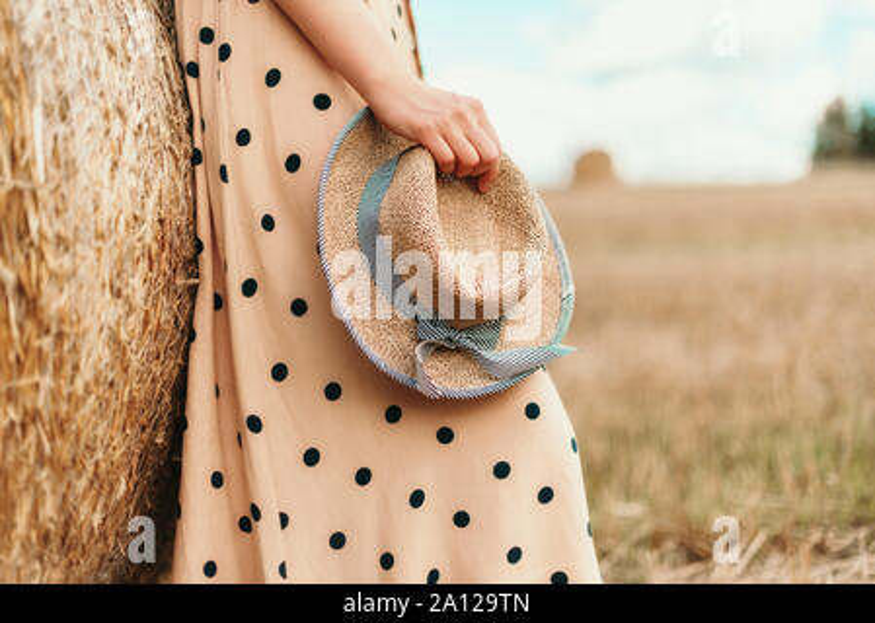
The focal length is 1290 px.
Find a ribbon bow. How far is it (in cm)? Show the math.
Position in the image: (478, 349)
Endpoints: (418, 345), (573, 351)
Size in the image = sqrt((573 - 418)**2 + (351 - 345)**2) = 155 px
Real size ~ 14.4 cm
Distance from the camera = focal length * real size / size in the image = 1290 * 14.4 / 155 = 119.8 cm
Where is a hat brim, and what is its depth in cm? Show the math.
Position in the image: (400, 329)
Endpoints: (322, 170), (517, 380)
Size in the image = sqrt((517 - 322)**2 + (380 - 170)**2) = 287 px
Real size ~ 26.6 cm
Distance from the camera = focal length * real size / size in the image = 1290 * 26.6 / 287 = 119.6 cm
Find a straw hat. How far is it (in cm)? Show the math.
Position in the image: (439, 267)
Endpoints: (330, 150), (536, 368)
Size in the image = sqrt((536 - 330)**2 + (368 - 150)**2) = 300 px
Real size ~ 27.8 cm
Distance from the camera = focal length * real size / size in the image = 1290 * 27.8 / 300 = 119.5 cm
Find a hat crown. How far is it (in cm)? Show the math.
Position in the image: (464, 234)
Endpoints: (398, 162), (523, 296)
Size in the image = sqrt((523 - 398)**2 + (296 - 162)**2) = 183 px
Real size ~ 17.1 cm
Distance from the camera = focal length * real size / size in the image = 1290 * 17.1 / 183 = 120.5 cm
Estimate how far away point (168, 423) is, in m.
1.301
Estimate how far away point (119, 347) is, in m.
1.179
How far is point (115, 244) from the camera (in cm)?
114.7
